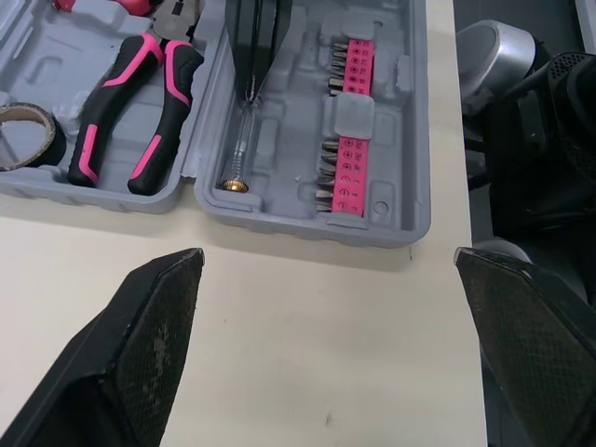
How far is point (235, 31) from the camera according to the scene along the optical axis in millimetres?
187

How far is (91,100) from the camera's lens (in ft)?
0.636

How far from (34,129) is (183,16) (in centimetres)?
11.1

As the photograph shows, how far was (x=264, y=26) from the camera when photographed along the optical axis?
18.6 cm

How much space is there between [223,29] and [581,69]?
0.795 feet

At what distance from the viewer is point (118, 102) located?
0.199 meters

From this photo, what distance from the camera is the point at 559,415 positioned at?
63 millimetres

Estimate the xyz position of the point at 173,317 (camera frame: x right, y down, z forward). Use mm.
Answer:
(-27, 19, 76)

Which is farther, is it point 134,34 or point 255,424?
point 134,34

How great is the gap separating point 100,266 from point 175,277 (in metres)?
0.119

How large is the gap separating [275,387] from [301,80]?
0.562 feet

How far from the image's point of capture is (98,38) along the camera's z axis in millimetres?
216

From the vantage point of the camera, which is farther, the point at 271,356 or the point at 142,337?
the point at 271,356

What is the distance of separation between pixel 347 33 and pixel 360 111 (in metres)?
0.061

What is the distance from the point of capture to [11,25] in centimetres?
20.6

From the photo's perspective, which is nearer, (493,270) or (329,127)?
(493,270)

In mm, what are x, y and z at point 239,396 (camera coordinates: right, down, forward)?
(-27, 77, 162)

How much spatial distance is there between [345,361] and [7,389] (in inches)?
5.76

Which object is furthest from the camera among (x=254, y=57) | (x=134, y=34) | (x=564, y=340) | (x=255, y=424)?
(x=134, y=34)

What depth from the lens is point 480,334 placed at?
0.088m

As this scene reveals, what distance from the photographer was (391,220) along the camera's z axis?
0.197m

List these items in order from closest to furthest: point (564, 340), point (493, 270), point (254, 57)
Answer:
point (564, 340)
point (493, 270)
point (254, 57)

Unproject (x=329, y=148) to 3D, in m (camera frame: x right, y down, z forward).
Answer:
(0.016, -0.043, 0.202)
